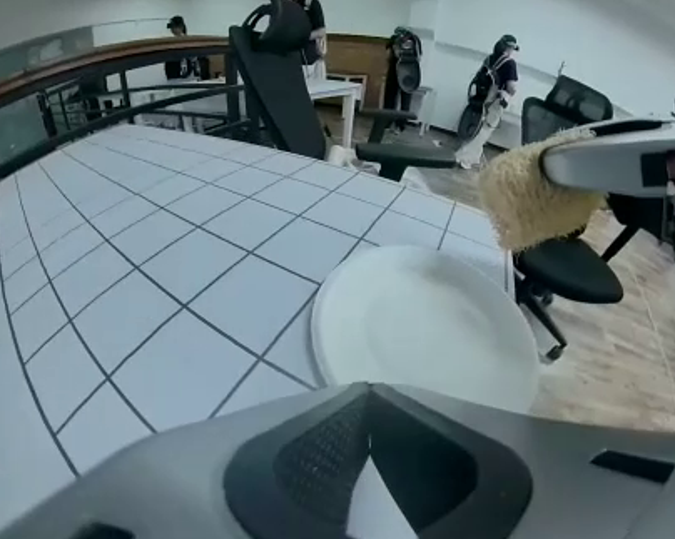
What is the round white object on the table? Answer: A plate
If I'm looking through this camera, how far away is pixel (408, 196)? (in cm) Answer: 30.0 cm
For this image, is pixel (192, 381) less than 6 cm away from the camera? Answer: nope
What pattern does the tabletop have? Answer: A grid of dark lines on white
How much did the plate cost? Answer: The photo can't show what the plate cost.
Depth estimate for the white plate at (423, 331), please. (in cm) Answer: 16.4 cm
